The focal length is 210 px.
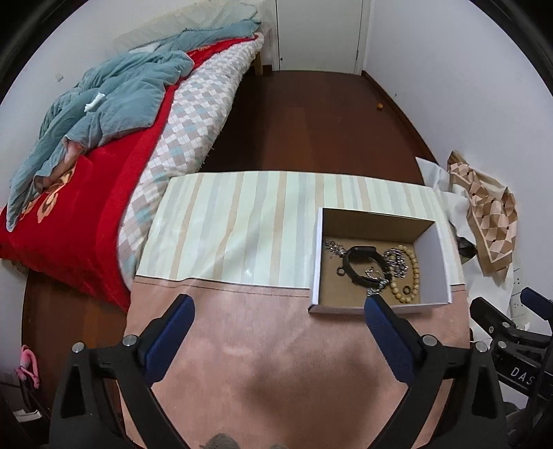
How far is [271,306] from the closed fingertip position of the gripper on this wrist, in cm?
15.3

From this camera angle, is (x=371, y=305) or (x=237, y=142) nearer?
(x=371, y=305)

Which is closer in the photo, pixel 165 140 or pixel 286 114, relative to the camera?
pixel 165 140

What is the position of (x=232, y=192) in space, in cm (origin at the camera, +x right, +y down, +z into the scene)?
(-8.0, -7.3, 36.2)

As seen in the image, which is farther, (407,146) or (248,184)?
(407,146)

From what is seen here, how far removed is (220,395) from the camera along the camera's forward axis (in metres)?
0.211

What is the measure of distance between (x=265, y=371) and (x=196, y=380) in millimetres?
97

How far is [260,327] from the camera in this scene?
25.8cm

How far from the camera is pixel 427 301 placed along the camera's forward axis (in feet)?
0.778

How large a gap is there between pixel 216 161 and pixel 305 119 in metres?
0.631

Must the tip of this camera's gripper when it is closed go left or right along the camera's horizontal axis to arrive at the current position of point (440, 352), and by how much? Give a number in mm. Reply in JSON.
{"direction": "right", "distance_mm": 64}

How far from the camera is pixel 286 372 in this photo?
0.228 m

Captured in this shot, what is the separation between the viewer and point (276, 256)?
304 millimetres

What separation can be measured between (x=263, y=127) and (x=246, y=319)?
117.2 centimetres

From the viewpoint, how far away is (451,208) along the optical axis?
23.00 inches

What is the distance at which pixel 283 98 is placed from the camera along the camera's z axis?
135.2 centimetres

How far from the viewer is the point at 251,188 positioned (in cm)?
36.5

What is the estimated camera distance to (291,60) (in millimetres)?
1595

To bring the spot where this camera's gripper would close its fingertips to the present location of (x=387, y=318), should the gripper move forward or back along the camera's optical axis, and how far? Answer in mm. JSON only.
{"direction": "back", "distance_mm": 45}

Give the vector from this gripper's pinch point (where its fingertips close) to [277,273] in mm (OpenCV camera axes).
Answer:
(-1, 19, 162)

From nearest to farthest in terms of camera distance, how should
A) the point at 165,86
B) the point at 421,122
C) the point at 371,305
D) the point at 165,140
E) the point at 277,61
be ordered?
the point at 371,305, the point at 165,140, the point at 165,86, the point at 421,122, the point at 277,61

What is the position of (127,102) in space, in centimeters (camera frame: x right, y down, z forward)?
(-42.2, -36.8, 39.0)

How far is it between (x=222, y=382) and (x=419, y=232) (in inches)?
13.85

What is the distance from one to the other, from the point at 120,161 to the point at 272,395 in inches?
20.38

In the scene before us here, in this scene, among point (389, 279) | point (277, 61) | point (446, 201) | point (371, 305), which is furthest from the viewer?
point (277, 61)

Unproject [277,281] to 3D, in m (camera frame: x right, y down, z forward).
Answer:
(-0.001, 0.065, 0.286)

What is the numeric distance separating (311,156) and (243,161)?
1.152 ft
